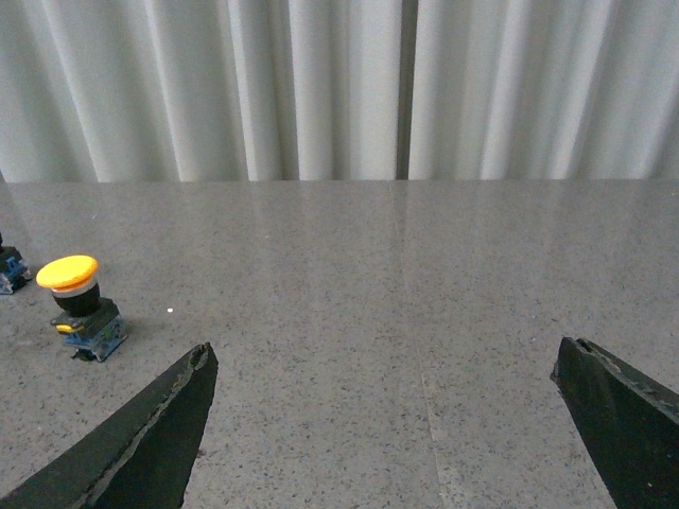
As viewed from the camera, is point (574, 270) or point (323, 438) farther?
point (574, 270)

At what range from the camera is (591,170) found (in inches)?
27.53

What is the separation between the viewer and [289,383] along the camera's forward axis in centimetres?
30.9

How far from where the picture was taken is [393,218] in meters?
0.55

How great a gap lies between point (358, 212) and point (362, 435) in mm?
350

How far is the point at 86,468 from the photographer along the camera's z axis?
6.2 cm

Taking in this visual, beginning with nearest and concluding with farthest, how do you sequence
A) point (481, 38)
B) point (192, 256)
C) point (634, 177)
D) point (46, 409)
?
1. point (46, 409)
2. point (192, 256)
3. point (481, 38)
4. point (634, 177)

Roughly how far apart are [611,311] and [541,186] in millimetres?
322

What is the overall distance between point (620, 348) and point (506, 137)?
0.41 metres

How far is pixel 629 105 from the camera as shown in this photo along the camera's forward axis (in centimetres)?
64.3

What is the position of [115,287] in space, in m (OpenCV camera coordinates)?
(-0.225, 0.028, 0.420)

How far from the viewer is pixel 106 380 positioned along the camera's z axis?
1.030ft

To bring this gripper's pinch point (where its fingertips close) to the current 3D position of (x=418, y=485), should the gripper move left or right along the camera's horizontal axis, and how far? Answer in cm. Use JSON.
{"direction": "right", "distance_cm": 3.7}

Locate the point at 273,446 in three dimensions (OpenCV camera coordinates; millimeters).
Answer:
(-42, 118, 264)

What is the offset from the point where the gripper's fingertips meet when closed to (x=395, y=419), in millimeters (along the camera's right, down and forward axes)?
(29, 84, 180)

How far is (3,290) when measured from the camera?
0.41 meters

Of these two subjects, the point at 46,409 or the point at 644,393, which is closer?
the point at 644,393

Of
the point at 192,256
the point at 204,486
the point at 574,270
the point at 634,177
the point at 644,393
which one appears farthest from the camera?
the point at 634,177

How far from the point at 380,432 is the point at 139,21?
65.4 centimetres

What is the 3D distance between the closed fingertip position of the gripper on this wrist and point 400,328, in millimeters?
267

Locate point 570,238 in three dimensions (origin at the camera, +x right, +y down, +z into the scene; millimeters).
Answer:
(274, -26, 499)

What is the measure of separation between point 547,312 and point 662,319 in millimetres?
97

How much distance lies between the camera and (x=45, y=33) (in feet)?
2.02

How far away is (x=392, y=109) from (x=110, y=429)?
63.5 cm

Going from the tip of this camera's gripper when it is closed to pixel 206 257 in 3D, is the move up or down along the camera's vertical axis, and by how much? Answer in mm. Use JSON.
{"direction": "up", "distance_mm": 25}

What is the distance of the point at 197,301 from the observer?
39.8cm

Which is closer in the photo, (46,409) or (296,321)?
(46,409)
